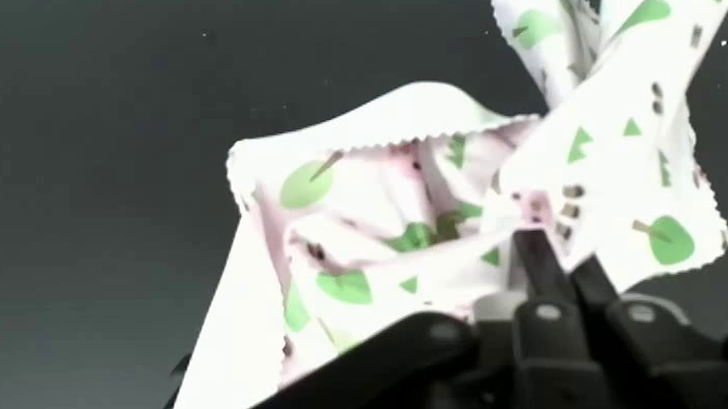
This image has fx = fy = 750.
At what distance from the camera does pixel (132, 263) appear? Roughly is fine.
Answer:
Roughly 50 cm
Is pixel (382, 26) set back farther from the camera than pixel (32, 101)?
Answer:
No
Tell me the distance between the camera and pixel (281, 124). Roughly is fine.
Answer:
Roughly 43 cm
Report the depth value at pixel (463, 78). Roughly is fine.
Answer:
Roughly 40 cm
How much greater is the camera distance to pixel (154, 303) than to pixel (533, 88)? Roughly is fine.
Answer:
Roughly 12 cm
how far is it pixel (154, 303) to pixel (533, 88)
Roughly is fine.
Answer:
Roughly 29 cm
Can you measure pixel (382, 26) to pixel (463, 78)? Roughly is fine.
Answer:
Roughly 5 cm
I need the actual distance from pixel (281, 124) to pixel (132, 263), not the on-screen one. Roughly is fine.
Answer:
Roughly 15 cm
